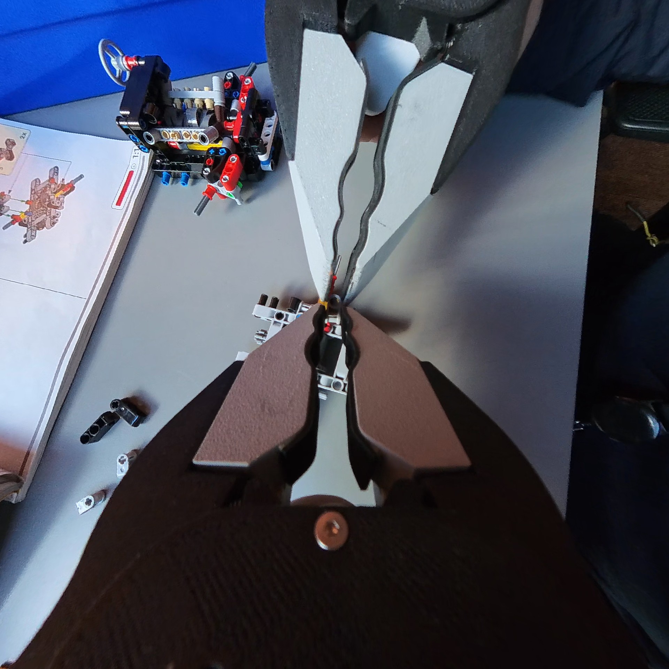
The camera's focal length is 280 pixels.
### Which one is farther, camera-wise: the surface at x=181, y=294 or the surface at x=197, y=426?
The surface at x=181, y=294 sits farther back.

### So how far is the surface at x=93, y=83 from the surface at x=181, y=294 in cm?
Straight line: 20.2 cm.

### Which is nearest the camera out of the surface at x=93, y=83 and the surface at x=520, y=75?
The surface at x=520, y=75, I think.

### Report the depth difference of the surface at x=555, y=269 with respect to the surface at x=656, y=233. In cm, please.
Roughly -19.1 cm.

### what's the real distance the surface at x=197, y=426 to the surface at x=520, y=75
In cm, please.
About 29.7 cm, straight-line.

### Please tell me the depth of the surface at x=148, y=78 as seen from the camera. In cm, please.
It's 18.3 cm away.

